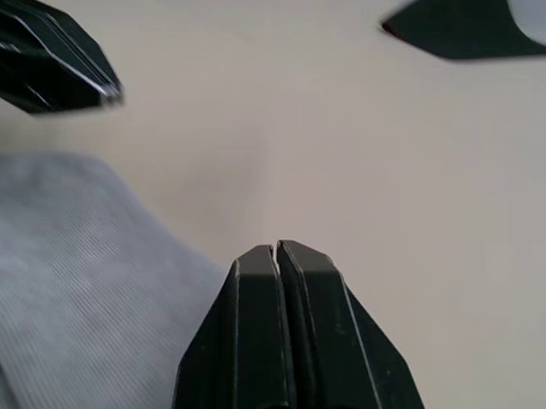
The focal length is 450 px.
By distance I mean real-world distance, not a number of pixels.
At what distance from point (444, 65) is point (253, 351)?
49.4 centimetres

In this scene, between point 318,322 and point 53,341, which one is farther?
point 53,341

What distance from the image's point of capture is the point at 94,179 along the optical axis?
0.199 meters

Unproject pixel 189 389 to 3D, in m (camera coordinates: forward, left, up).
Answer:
(0.058, 0.011, -0.024)

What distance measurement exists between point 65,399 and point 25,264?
5.6 centimetres

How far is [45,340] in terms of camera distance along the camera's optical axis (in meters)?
0.126

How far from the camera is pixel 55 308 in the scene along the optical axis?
0.448 ft

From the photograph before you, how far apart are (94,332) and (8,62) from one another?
8.6 cm

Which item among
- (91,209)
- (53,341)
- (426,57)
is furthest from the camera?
(426,57)

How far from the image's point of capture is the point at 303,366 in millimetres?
61

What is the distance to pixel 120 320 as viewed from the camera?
0.449ft

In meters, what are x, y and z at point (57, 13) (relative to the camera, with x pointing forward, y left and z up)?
(0.140, 0.068, 0.060)

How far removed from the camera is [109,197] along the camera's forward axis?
0.634 ft

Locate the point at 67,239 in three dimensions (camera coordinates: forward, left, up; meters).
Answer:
(0.166, 0.078, -0.013)

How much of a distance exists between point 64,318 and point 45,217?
0.186 feet

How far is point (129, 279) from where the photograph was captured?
0.154 m

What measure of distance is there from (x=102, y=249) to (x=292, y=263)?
4.34 inches

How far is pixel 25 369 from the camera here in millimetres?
119

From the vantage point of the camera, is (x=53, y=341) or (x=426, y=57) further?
(x=426, y=57)

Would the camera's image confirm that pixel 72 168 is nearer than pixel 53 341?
No

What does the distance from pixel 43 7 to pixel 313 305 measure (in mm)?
131

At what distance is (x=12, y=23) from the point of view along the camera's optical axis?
13.1cm

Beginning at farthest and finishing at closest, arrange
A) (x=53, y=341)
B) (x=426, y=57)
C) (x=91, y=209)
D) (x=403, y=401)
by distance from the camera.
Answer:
1. (x=426, y=57)
2. (x=91, y=209)
3. (x=53, y=341)
4. (x=403, y=401)
